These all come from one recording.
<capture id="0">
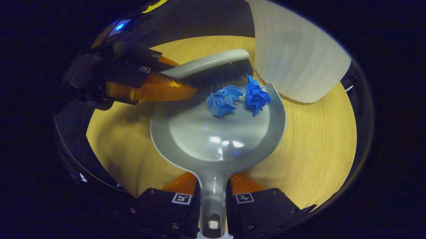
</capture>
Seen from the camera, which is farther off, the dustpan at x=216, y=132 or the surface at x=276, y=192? the dustpan at x=216, y=132
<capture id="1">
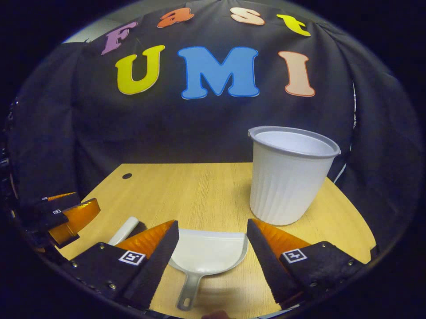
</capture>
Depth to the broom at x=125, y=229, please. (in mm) 280 millimeters
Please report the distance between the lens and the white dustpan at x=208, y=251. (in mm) 280 millimeters
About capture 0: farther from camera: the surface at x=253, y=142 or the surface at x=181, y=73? the surface at x=253, y=142
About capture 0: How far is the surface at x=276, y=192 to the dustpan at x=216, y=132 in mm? 122 millimeters
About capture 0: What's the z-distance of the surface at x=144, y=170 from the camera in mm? 162 millimeters
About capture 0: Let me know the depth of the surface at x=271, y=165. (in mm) 130 millimeters
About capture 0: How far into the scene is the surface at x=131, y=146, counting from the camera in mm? 186 millimeters
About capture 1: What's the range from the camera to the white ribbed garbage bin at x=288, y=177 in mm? 261 millimeters
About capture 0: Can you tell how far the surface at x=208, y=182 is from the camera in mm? 103 millimeters
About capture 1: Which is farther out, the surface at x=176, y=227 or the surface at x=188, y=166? the surface at x=188, y=166
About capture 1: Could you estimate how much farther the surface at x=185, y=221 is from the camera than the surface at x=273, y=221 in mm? 53 millimeters
